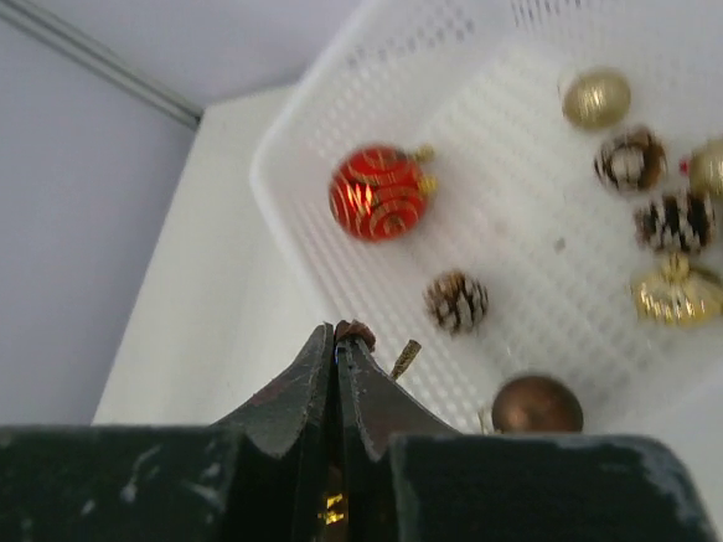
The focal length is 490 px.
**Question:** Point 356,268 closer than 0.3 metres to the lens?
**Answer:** nope

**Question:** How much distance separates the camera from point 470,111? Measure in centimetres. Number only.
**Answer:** 40.5

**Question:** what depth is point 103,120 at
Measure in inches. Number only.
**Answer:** 28.0

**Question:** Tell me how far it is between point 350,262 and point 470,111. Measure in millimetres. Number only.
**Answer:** 166

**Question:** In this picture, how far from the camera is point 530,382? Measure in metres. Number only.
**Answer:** 0.266

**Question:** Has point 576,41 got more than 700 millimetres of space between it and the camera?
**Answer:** nope

